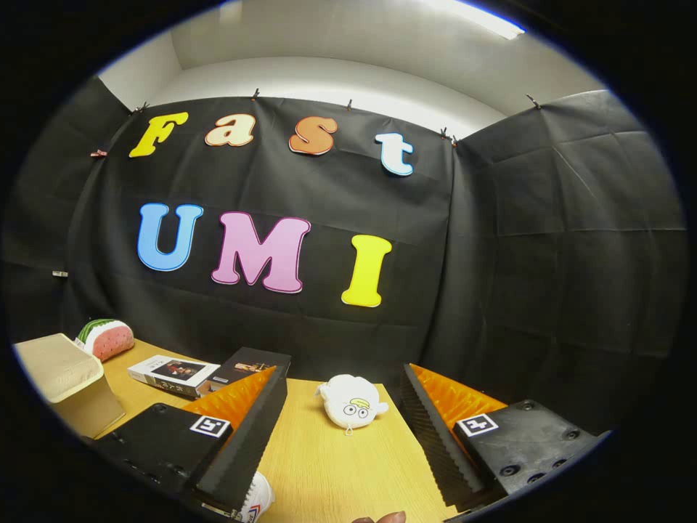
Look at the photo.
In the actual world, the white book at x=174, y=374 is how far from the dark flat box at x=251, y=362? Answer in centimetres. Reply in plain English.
I get 23.1 cm.
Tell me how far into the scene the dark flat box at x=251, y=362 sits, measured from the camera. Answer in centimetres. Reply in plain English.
About 54.0 cm.
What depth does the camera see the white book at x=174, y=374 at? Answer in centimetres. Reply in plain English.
Looks like 42.9 cm.
